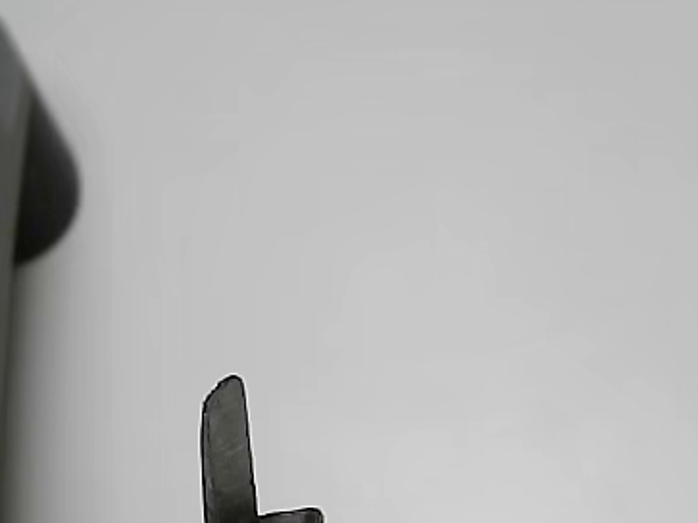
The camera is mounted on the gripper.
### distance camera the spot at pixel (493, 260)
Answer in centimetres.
31.3 cm

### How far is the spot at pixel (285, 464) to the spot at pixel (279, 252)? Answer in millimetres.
54 mm

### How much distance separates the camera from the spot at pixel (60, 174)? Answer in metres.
0.324 m

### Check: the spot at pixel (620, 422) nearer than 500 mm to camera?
yes

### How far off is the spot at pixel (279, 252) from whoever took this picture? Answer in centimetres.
32.1 cm

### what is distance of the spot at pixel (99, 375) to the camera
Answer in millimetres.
313 mm

